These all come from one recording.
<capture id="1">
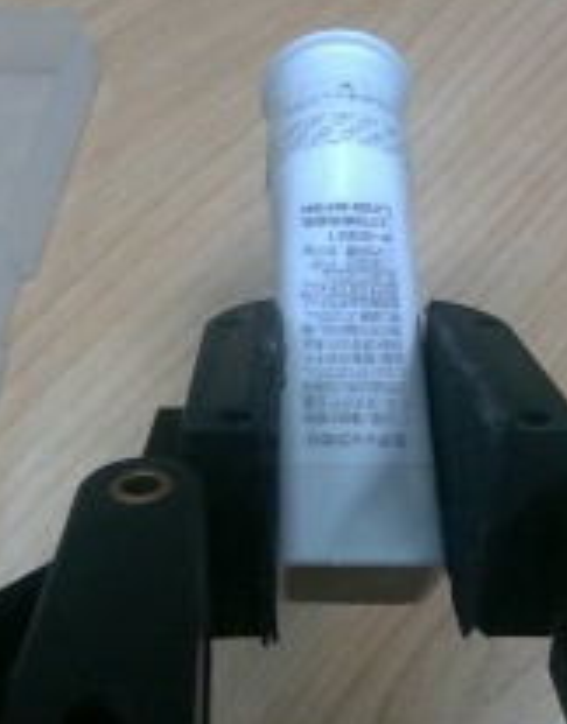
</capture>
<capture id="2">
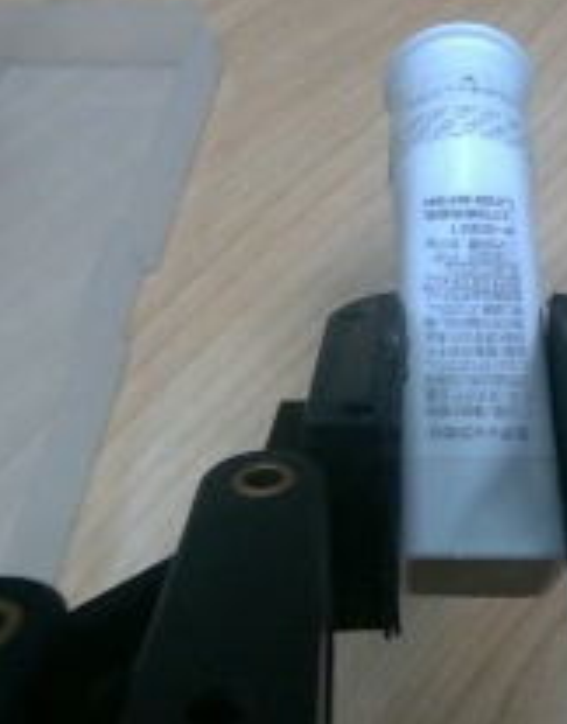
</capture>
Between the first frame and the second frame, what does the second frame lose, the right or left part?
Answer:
Right.
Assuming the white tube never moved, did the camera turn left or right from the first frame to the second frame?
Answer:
Left.
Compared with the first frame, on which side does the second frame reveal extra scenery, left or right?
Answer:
Left.
